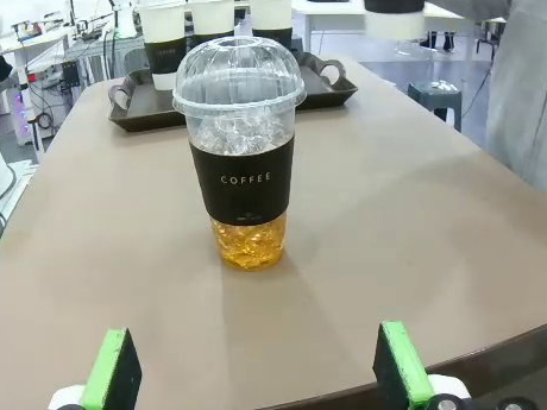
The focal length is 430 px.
1. Tell me whether pixel 134,120 is closer to the camera than pixel 439,360. Yes or no?
No.
2. Distance from pixel 439,360 to pixel 243,383?
129 mm.
3. please estimate depth for pixel 467,287
314 mm.
